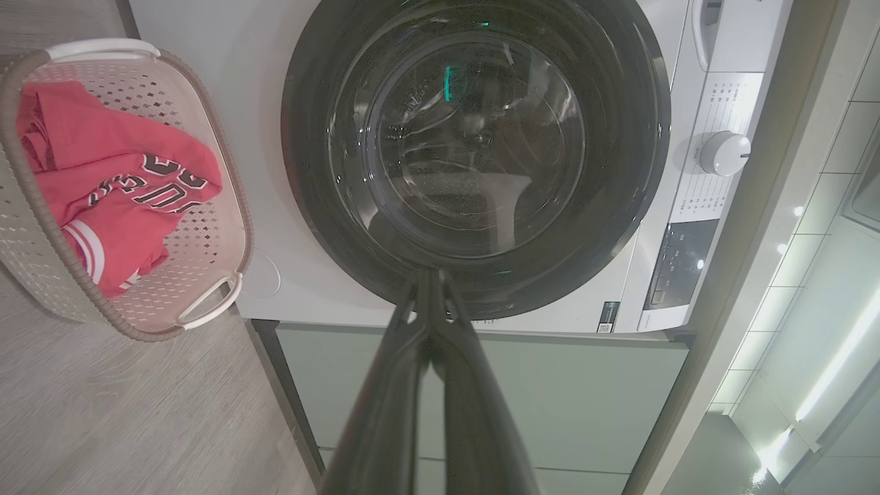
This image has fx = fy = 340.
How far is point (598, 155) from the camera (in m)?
0.43
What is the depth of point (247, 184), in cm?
52.5
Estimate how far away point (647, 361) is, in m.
0.62
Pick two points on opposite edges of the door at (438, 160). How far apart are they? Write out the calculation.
Real span ≈ 48.8 cm
Edge pixels: (286, 160), (665, 160)
Apparent span = 665 − 286 = 379 px
